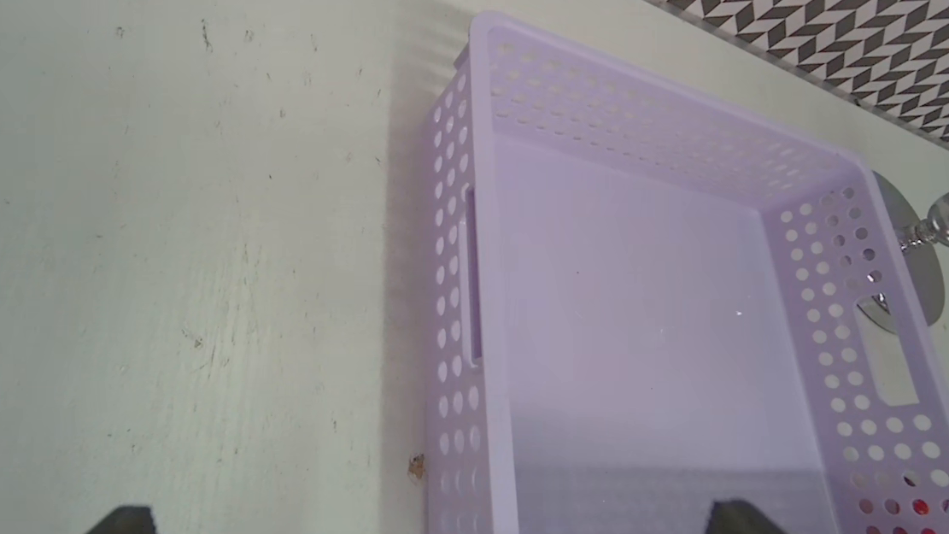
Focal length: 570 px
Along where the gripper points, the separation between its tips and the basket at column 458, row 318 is 147 mm.
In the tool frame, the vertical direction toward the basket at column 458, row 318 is down.
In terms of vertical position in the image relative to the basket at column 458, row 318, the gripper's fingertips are further down.
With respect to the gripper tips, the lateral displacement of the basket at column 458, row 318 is 28 mm to the right.
